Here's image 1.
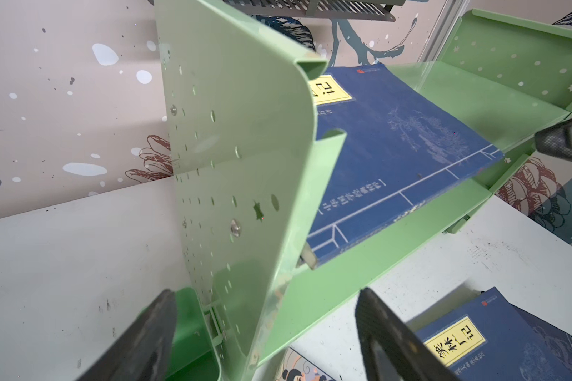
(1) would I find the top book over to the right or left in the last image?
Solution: Right
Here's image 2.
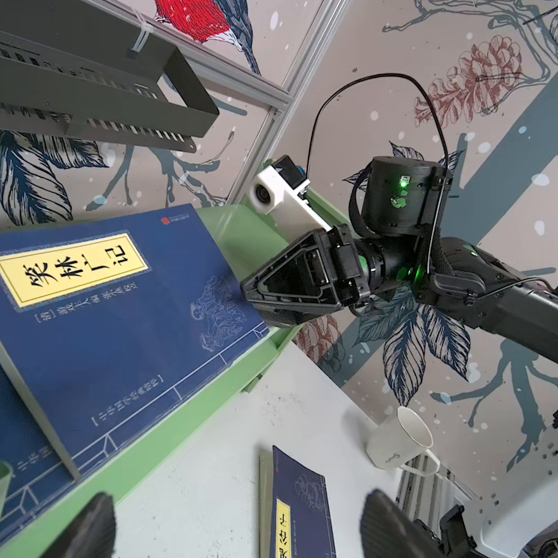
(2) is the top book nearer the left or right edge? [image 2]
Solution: Left
